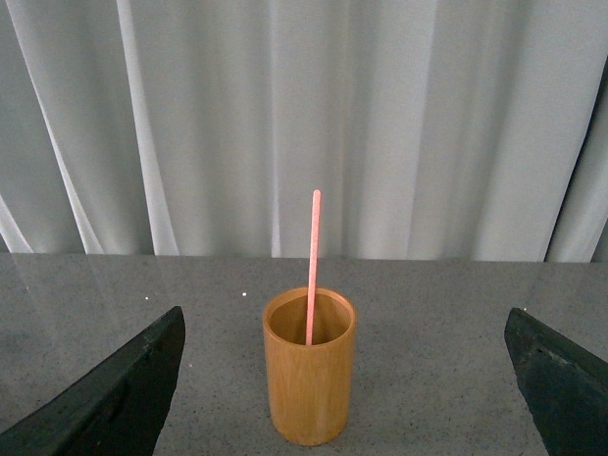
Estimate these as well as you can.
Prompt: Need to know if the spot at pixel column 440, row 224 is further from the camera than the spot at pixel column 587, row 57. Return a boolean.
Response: True

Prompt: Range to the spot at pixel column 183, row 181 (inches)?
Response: 23.5 inches, roughly.

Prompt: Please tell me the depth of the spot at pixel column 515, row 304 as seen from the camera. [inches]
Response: Close to 21.8 inches.

